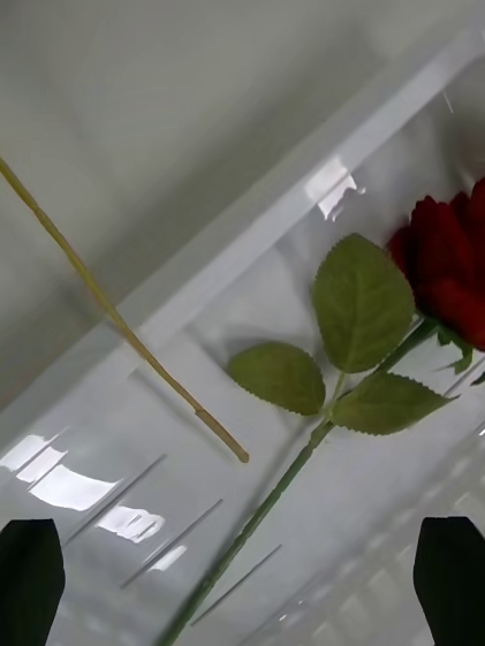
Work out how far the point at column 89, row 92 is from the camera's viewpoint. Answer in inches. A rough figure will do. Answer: Approximately 6in.
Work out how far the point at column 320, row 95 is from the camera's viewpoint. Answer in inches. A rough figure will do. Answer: Approximately 8in.
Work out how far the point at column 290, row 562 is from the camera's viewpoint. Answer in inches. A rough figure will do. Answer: Approximately 11in.
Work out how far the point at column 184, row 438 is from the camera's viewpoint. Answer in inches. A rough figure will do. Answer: Approximately 9in.
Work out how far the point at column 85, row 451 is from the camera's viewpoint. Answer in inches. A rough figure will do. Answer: Approximately 8in.
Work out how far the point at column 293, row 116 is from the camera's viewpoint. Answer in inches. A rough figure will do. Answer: Approximately 8in.
